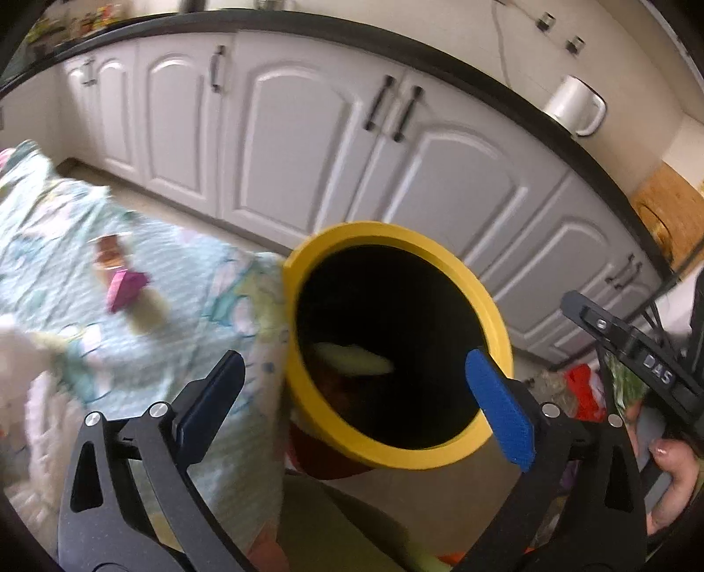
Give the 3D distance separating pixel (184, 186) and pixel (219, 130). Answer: 0.280 metres
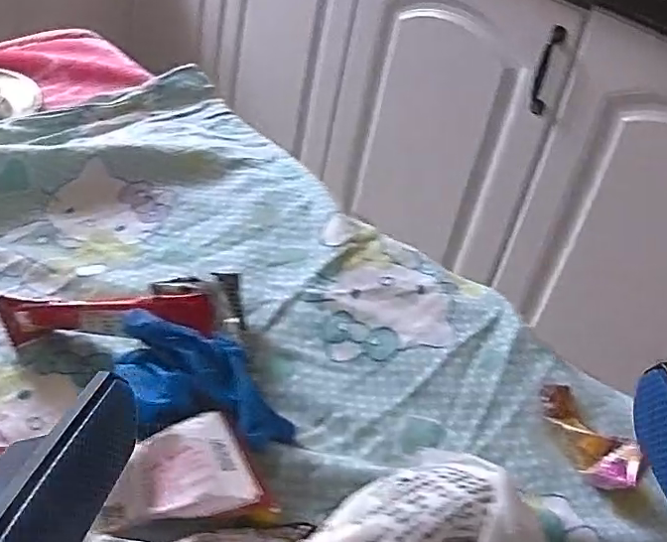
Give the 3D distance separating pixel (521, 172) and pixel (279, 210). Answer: 0.534 metres
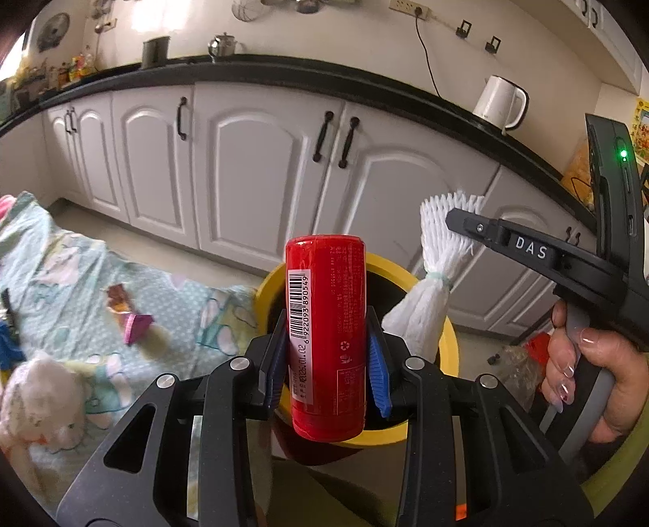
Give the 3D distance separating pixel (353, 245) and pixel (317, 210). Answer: 0.575 metres
